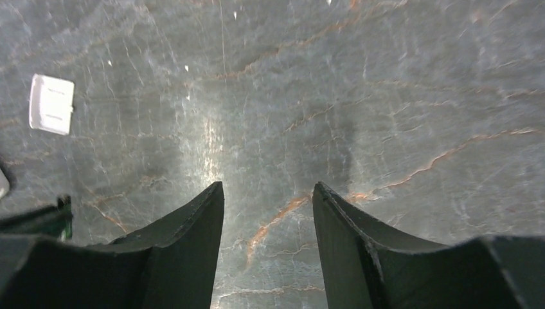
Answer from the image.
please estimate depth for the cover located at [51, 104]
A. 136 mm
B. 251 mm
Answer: B.
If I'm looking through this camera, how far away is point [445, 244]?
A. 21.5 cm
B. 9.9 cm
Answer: A.
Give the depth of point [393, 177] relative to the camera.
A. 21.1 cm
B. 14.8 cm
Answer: A.
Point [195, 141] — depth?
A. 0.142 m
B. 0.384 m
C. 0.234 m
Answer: C.
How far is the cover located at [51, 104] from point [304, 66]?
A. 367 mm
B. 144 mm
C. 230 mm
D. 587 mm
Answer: C.
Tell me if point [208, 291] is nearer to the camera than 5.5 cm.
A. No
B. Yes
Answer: A.
